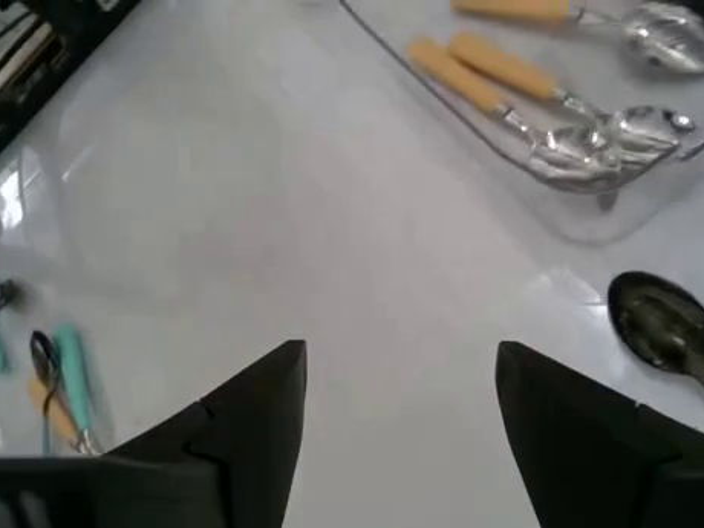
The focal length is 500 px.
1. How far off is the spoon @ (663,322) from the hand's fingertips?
about 217 millimeters
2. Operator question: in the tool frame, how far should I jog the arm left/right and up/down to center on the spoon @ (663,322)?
right: 153 millimeters and down: 58 millimeters
